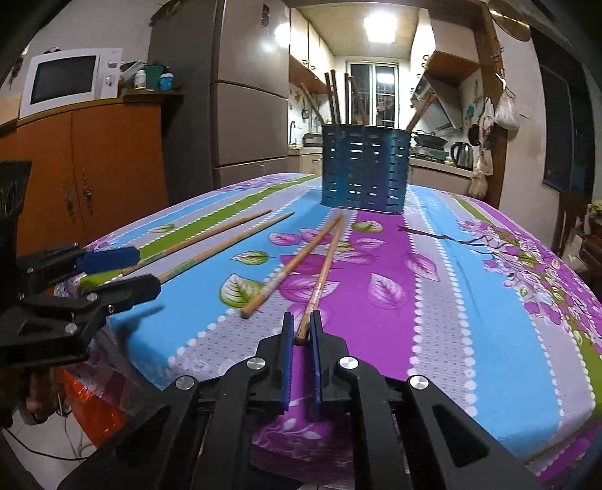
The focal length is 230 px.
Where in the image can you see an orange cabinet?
(94, 166)

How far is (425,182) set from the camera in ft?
4.453

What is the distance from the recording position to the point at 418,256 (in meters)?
0.215

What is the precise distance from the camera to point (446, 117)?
4.980ft

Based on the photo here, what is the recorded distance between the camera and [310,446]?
7.4 centimetres

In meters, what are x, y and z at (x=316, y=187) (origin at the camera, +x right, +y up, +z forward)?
(0.040, 0.164, 0.532)

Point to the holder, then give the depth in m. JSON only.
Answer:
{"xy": [363, 169], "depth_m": 0.339}

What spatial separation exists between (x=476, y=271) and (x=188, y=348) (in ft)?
0.840

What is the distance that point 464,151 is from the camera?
48.95 inches

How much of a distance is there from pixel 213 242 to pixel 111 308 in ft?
0.527

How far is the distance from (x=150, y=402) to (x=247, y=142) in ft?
3.330

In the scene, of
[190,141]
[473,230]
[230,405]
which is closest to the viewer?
[230,405]

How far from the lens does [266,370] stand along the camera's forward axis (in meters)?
0.076

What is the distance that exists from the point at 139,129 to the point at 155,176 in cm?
21.5

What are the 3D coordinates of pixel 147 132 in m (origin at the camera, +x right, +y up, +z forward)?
(-0.597, 0.489, 0.669)

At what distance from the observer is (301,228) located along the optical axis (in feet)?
0.939

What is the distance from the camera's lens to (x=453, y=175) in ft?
4.110

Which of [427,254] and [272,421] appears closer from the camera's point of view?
[272,421]

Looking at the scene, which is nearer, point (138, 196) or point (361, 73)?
point (138, 196)
